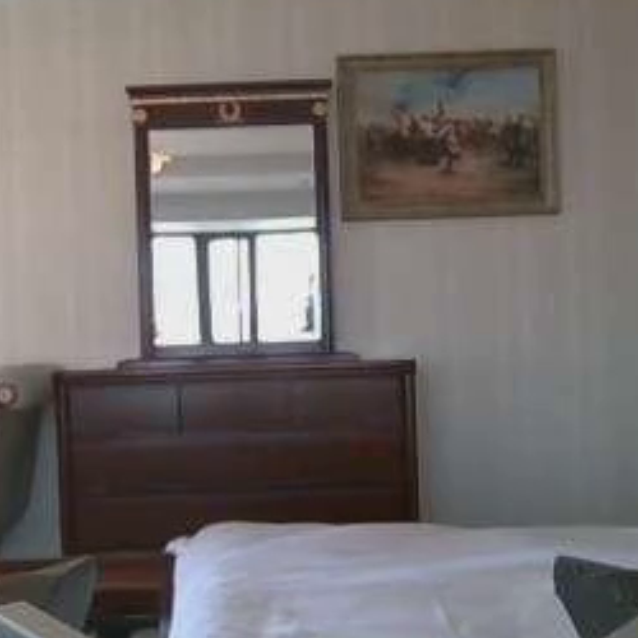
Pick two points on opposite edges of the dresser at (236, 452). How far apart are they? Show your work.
Actual size ~ 113.5 cm
Opposite edges: (58, 460), (415, 445)
Size in pixels = sqrt((415 - 58)**2 + (460 - 445)**2) = 357 px
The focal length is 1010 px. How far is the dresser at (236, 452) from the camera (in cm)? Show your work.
Distance = focal length * actual size / size in pixels = 1010 * 113.5 / 357 = 321.1 cm
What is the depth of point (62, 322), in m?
3.675
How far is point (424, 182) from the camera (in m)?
3.668
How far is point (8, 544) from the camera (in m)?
3.536
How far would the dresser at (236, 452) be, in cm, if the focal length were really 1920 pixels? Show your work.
Distance = focal length * actual size / size in pixels = 1920 * 113.5 / 357 = 610.4 cm
